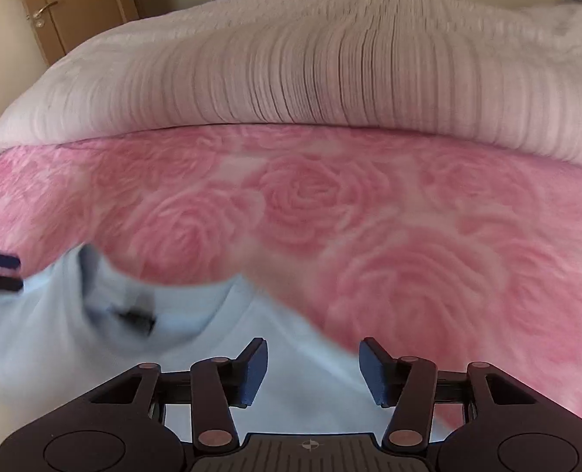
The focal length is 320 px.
1. The spot at pixel [149, 262] vs the spot at pixel [77, 97], which is nearer the lens?
The spot at pixel [149, 262].
2. distance camera the spot at pixel [126, 385]
2.9 inches.
3. How far is the spot at pixel [189, 215] from me, looking through this camera?
10.3 inches.
4. The spot at pixel [207, 234] or the spot at pixel [384, 336]: which one is nearer the camera?
The spot at pixel [384, 336].
5. How far into the scene is the spot at pixel [547, 155], counting from the camera?
8.9 inches.
6. need distance the spot at pixel [77, 97] to the spot at pixel [384, 336]
19.2 inches.
